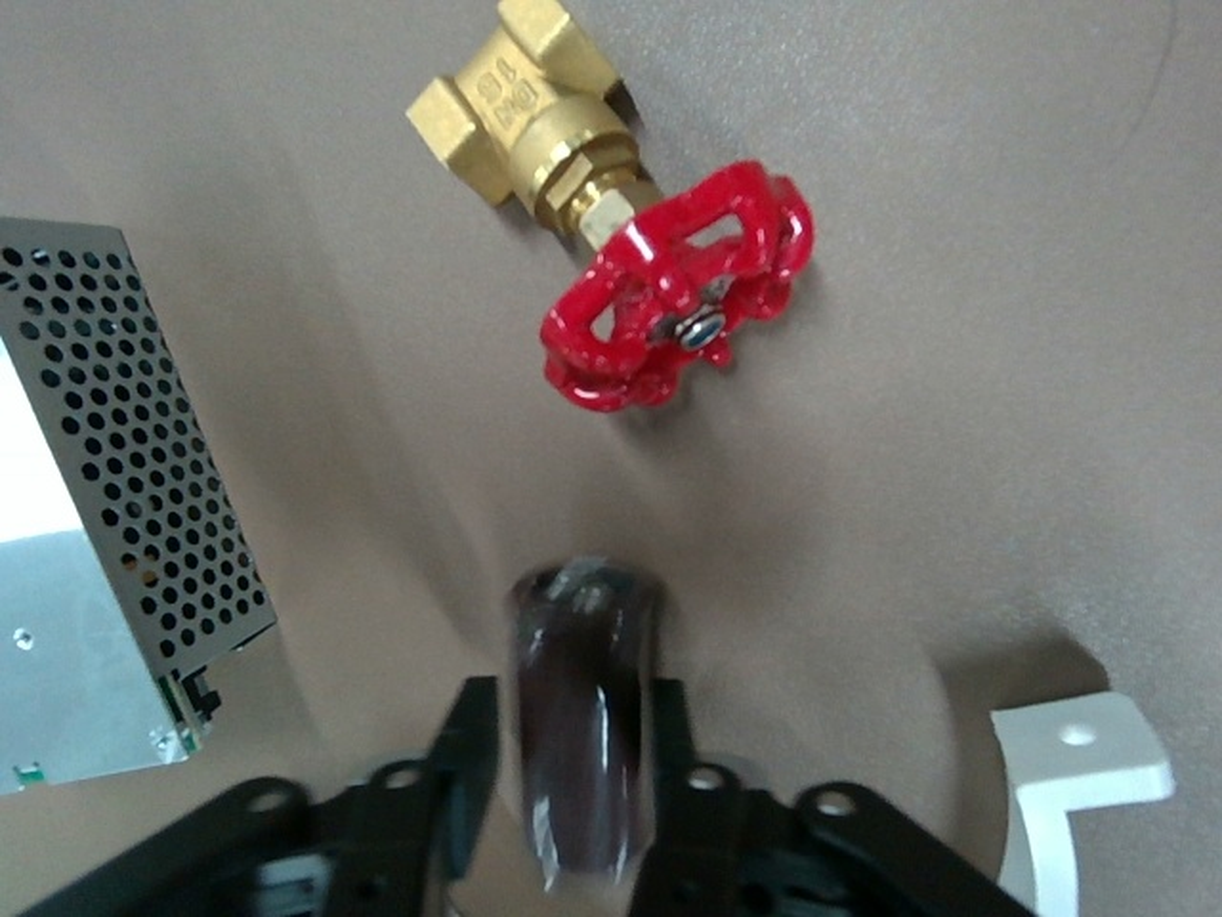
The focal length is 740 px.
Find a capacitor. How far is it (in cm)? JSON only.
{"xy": [583, 726], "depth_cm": 14.7}
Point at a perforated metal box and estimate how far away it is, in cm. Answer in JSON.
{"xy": [115, 497], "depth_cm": 16.4}
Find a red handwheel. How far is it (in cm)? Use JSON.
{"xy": [678, 287], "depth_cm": 10.8}
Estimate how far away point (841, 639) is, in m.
0.161
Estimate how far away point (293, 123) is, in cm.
16.3
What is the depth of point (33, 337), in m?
0.156
